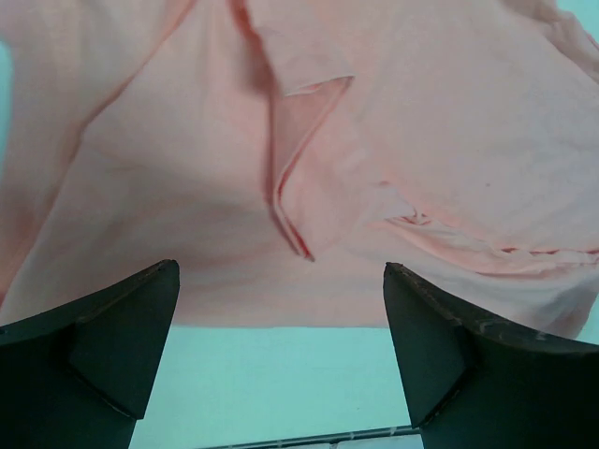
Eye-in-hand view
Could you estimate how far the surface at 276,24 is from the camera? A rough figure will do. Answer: 0.20 meters.
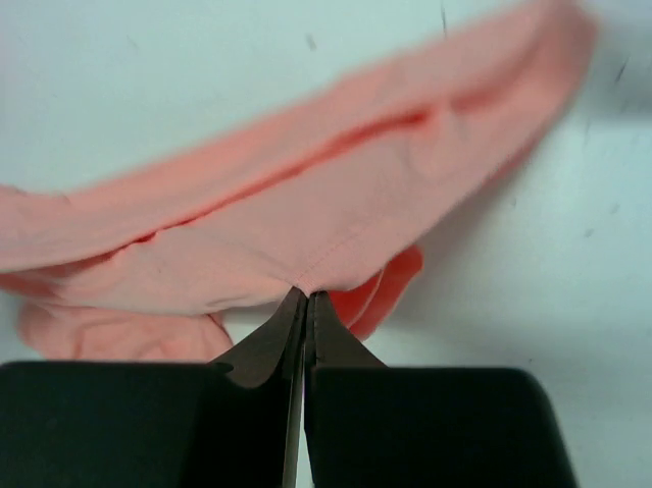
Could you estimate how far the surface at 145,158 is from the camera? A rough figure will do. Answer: 0.43 meters.
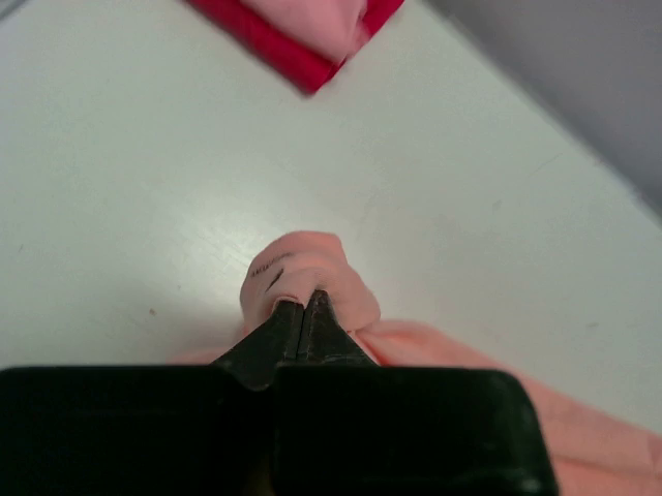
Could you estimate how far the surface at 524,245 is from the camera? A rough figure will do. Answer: 0.54 meters.
